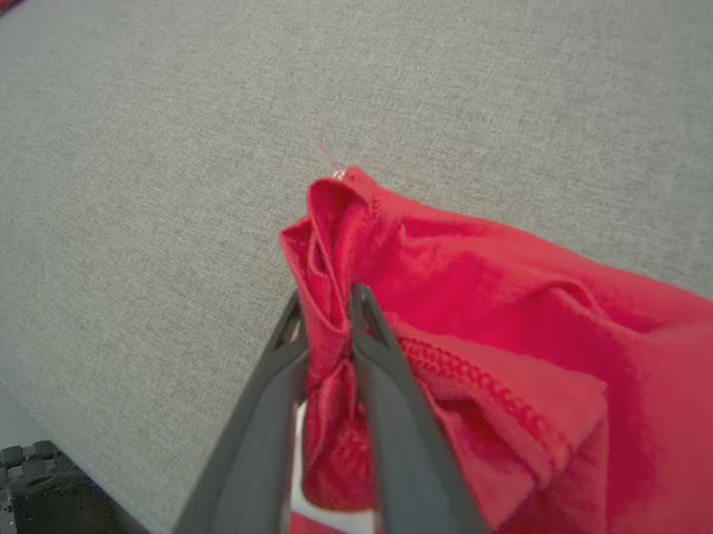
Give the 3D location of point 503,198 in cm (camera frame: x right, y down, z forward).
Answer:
(6.2, -2.9, 16.3)

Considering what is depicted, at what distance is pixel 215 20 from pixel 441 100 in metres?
0.17

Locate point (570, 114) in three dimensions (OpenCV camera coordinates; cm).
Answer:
(9.6, -6.9, 17.5)

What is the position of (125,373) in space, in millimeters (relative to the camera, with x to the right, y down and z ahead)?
(-113, 53, 168)

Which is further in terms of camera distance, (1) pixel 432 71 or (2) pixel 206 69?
(2) pixel 206 69

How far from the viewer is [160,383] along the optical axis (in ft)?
0.54

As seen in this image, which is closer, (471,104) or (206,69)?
(471,104)

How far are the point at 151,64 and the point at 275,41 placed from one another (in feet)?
0.29

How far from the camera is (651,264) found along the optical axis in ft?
0.48

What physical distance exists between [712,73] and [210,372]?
0.27 metres

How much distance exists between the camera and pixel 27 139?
23.0cm

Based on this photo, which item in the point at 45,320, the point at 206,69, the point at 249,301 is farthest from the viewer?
the point at 206,69

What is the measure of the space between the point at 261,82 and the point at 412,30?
0.09 meters

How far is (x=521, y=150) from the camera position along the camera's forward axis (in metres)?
0.17

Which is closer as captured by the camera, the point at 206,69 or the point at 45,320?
the point at 45,320

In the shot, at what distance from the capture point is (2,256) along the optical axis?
206 millimetres

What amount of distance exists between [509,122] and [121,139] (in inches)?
8.60

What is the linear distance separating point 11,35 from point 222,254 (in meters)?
0.34

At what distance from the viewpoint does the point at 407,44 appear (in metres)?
0.20

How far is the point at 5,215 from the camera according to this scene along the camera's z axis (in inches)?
8.40

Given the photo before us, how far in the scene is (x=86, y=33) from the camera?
26.4cm

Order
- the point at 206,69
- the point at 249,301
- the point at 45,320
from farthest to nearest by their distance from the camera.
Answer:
1. the point at 206,69
2. the point at 45,320
3. the point at 249,301

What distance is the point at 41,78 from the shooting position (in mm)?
252
